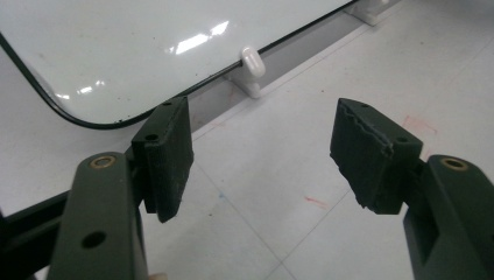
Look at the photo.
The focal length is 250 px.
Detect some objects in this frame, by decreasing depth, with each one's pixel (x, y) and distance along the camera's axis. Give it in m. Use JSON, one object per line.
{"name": "white plastic clip", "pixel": [253, 68], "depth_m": 0.172}
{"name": "glossy white board", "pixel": [107, 62], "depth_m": 0.134}

